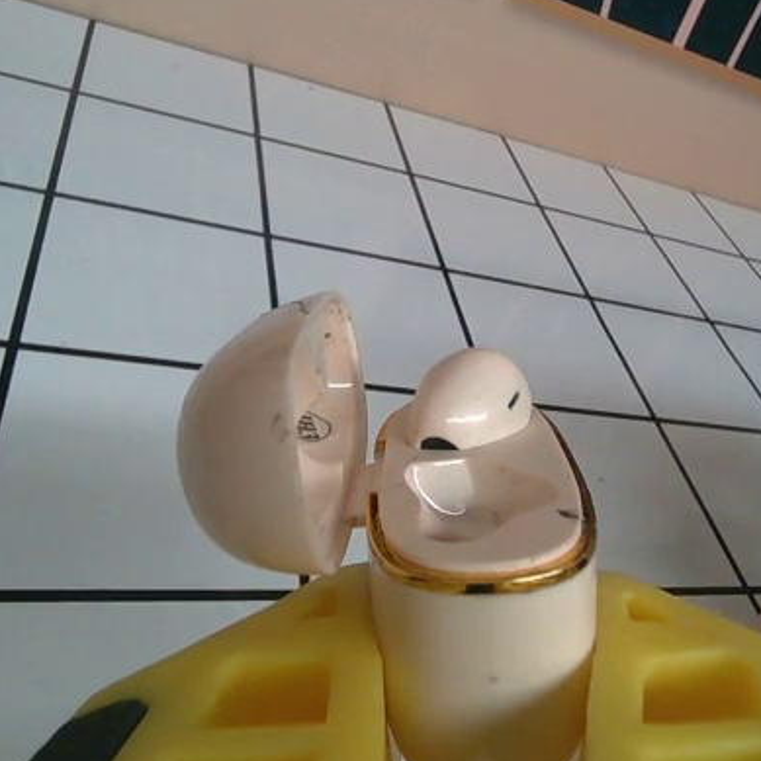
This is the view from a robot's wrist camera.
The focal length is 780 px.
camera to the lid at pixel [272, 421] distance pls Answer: Looks like 0.066 meters.
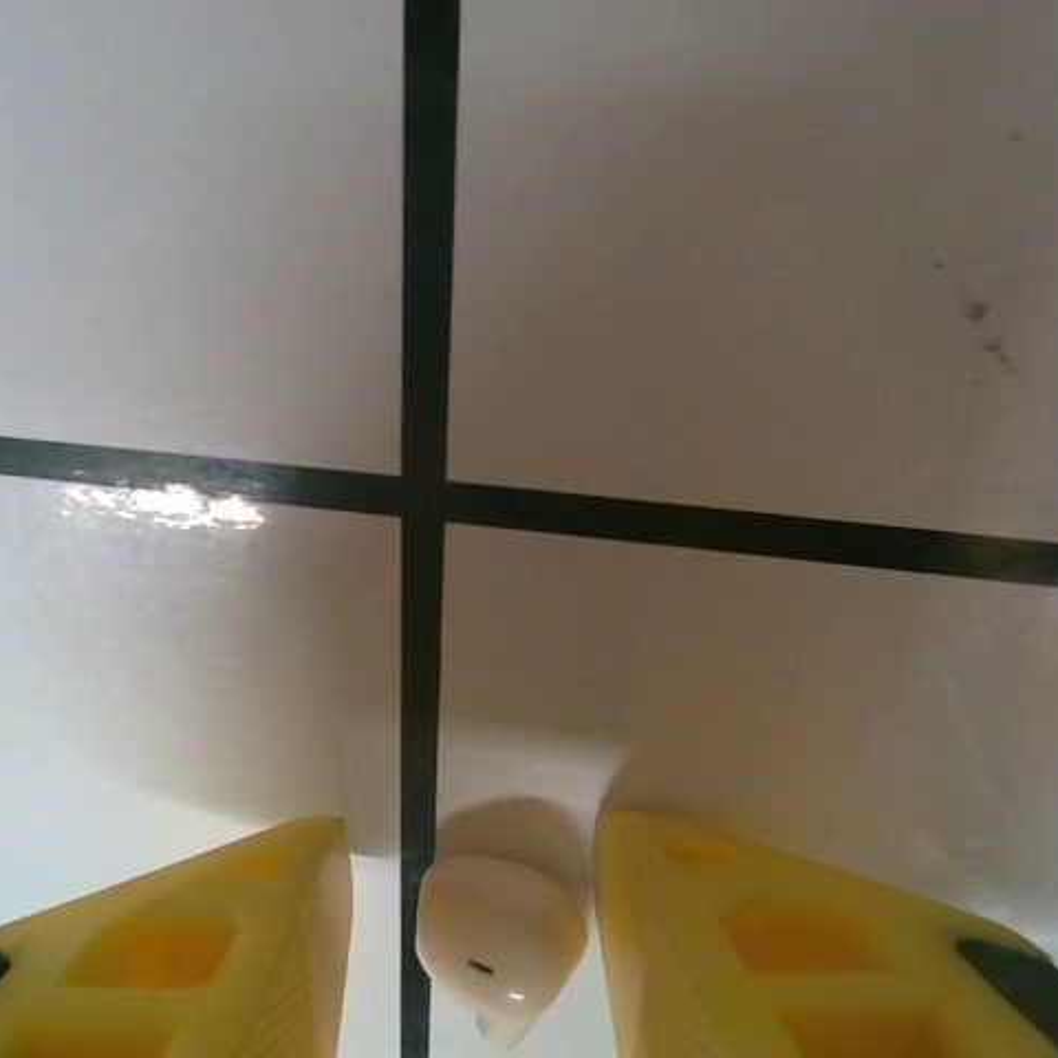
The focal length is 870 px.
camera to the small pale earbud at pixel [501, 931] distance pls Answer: Looks like 0.089 meters.
